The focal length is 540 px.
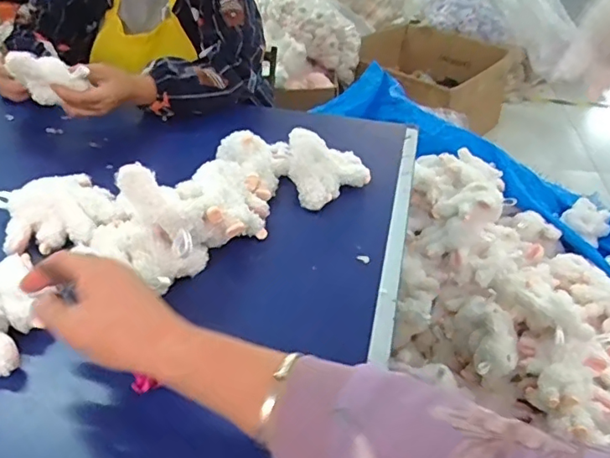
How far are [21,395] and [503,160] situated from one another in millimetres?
1063

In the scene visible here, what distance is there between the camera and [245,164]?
67.0cm

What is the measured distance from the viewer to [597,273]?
1087 millimetres

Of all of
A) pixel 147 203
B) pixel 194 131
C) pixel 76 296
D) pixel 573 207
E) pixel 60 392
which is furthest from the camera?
pixel 573 207

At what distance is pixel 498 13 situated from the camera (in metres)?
2.112

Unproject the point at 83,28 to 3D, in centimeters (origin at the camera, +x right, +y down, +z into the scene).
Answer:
(-41.0, -37.0, 99.9)

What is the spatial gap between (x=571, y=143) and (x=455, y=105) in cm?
57.2

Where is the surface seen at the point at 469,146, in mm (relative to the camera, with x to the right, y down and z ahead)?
(378, -190, 1240)

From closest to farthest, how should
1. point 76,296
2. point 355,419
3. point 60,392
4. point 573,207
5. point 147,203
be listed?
point 355,419
point 76,296
point 60,392
point 147,203
point 573,207

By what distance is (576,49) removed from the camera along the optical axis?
462 mm

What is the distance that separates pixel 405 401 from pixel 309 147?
402 millimetres

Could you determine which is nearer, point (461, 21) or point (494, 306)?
point (494, 306)

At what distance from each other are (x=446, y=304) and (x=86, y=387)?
26.74 inches

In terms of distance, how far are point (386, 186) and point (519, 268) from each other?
471mm

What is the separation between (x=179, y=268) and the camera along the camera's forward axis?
1.787 ft

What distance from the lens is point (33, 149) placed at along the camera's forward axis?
0.798 metres

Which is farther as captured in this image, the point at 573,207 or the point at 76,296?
the point at 573,207

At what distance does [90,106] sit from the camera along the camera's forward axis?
2.439 feet

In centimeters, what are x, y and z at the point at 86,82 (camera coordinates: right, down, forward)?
(-30.1, -20.2, 74.5)

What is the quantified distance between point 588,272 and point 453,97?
2.664 feet

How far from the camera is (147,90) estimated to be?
2.650 feet

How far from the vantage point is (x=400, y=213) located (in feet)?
2.179

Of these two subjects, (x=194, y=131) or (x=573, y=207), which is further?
(x=573, y=207)
